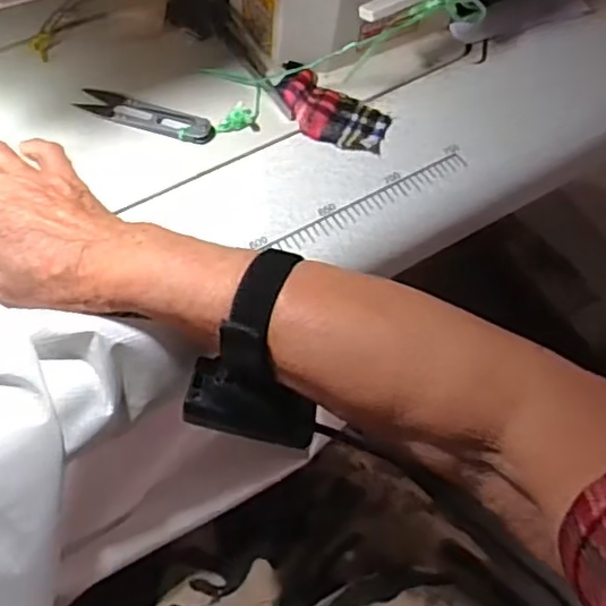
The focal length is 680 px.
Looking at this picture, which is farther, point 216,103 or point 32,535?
point 216,103

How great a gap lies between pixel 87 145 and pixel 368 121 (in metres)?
0.19

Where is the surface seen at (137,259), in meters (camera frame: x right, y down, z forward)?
(-0.085, -0.023, 0.341)

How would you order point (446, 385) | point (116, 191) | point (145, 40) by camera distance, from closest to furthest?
point (446, 385), point (116, 191), point (145, 40)

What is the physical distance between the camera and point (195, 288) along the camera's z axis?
33.1 cm

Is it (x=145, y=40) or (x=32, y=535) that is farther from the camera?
(x=145, y=40)

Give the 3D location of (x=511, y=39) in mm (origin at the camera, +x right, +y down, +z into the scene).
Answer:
(152, -194, 493)

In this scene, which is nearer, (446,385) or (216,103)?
(446,385)

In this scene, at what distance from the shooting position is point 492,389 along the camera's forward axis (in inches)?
11.60

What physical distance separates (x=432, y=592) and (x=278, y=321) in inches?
9.52

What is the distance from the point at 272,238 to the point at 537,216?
0.36m

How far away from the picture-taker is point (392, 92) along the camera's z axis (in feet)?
1.53

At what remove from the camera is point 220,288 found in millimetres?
330

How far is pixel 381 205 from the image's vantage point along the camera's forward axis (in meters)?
0.43

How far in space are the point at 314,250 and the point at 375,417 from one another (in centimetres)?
12.4

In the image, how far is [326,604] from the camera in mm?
463

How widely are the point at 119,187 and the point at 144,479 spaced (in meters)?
0.21

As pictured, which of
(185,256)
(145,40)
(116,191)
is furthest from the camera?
(145,40)

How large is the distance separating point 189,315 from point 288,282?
0.05m

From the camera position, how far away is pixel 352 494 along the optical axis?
21.42 inches

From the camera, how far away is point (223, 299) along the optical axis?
0.33 metres

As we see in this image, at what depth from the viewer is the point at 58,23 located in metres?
0.47

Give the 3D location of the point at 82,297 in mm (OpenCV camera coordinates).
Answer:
(-115, -4, 347)
